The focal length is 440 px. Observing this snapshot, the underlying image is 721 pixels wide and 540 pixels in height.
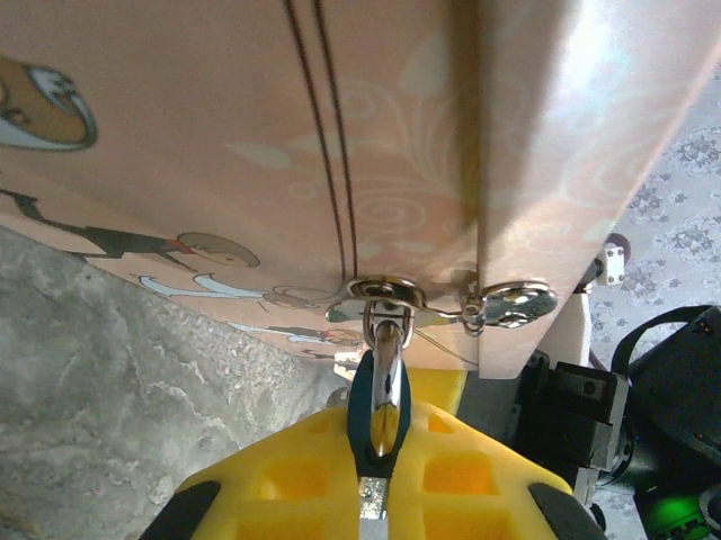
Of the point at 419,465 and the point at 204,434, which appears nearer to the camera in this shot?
the point at 419,465

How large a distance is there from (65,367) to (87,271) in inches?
0.69

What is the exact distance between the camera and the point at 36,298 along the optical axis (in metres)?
0.07

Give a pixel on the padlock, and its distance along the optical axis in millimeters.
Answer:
(379, 405), 79 millimeters

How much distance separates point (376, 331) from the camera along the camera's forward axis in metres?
0.08

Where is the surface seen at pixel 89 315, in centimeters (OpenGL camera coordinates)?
(-5.2, -0.8, -8.2)

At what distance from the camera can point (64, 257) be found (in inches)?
3.05

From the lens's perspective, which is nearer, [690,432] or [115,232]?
[115,232]

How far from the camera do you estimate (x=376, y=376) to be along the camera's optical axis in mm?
80

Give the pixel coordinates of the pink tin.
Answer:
(227, 135)

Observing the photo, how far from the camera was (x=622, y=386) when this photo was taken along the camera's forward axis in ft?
0.64

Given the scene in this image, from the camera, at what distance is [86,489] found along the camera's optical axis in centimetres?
8.1

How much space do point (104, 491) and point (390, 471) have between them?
0.191 feet

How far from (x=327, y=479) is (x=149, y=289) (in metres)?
0.06

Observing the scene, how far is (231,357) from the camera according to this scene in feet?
0.43

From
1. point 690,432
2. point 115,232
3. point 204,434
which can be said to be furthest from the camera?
point 690,432

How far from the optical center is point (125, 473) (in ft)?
0.30

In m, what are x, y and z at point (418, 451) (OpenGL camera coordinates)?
(0.009, -0.029, -0.072)
